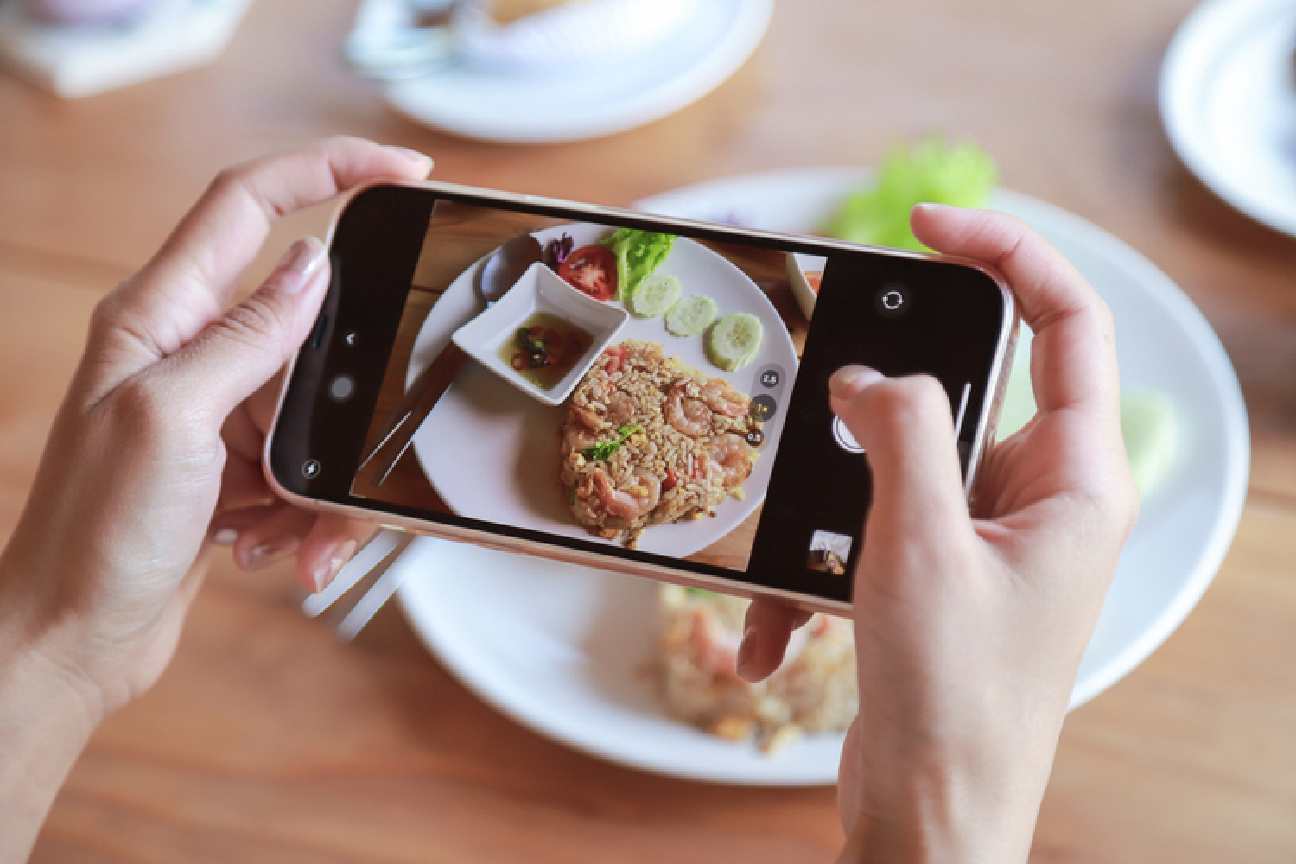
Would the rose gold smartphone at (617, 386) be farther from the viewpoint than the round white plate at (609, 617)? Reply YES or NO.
NO.
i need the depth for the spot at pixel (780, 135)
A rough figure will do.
38 cm.
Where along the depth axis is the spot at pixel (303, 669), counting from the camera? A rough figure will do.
32 cm.
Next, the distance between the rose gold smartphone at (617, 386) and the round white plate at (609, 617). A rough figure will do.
10 cm.
